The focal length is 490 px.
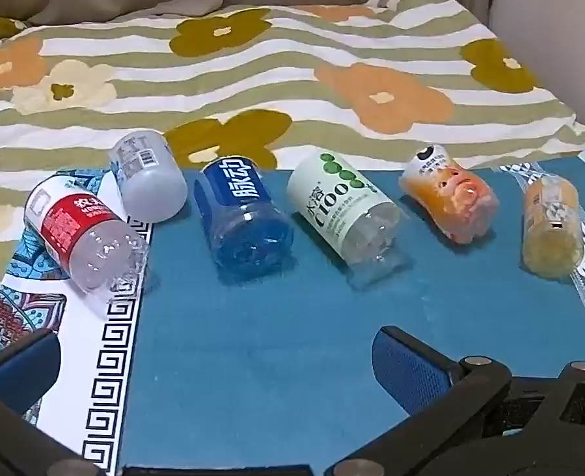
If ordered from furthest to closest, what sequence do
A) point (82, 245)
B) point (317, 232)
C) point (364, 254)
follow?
point (317, 232), point (364, 254), point (82, 245)

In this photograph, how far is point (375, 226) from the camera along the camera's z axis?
376mm

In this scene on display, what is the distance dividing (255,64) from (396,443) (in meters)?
0.991

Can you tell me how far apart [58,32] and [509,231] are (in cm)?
121.2

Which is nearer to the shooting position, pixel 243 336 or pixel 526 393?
pixel 526 393

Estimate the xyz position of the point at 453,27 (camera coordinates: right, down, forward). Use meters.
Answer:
(0.453, -0.556, 1.175)

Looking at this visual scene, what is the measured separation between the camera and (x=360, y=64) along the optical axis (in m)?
1.023

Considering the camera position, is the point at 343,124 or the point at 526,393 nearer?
the point at 526,393

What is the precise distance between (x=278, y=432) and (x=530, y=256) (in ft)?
0.861

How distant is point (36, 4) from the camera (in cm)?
131.5

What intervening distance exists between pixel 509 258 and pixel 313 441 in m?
0.246

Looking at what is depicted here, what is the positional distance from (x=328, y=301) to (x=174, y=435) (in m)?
0.157

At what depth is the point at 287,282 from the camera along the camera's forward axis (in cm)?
39.3

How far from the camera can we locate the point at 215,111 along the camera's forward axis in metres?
0.870

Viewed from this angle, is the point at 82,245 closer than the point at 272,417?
No

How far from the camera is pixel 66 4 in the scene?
130.4cm

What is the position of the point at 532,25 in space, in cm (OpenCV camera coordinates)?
(72.1, -59.5, 119.2)

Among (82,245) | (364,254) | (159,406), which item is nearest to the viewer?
(159,406)

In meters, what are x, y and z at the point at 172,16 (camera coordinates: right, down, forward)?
(-0.324, -0.628, 1.244)

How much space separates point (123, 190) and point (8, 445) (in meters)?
0.362

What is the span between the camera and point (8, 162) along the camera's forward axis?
789mm

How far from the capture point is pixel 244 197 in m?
0.370

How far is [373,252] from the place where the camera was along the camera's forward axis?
0.390 metres
